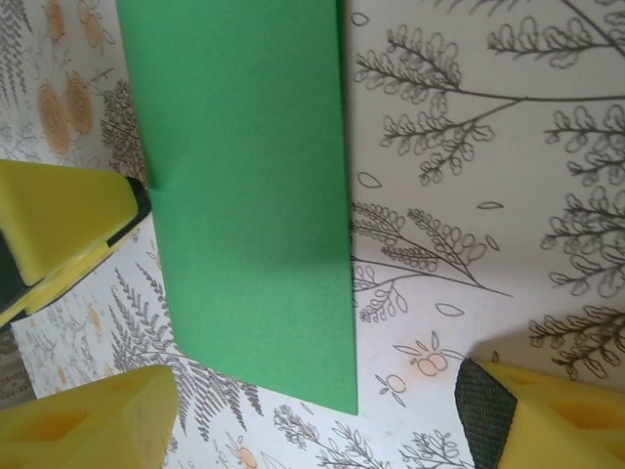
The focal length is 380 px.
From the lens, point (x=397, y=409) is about 110 millimetres away.
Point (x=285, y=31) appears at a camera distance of 98 millimetres.
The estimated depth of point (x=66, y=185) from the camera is 111 millimetres.
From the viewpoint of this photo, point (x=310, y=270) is 116 millimetres away.
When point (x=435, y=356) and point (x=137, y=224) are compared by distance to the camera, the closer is point (x=435, y=356).
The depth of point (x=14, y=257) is 97 millimetres.
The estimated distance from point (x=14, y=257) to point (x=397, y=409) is 112 millimetres.
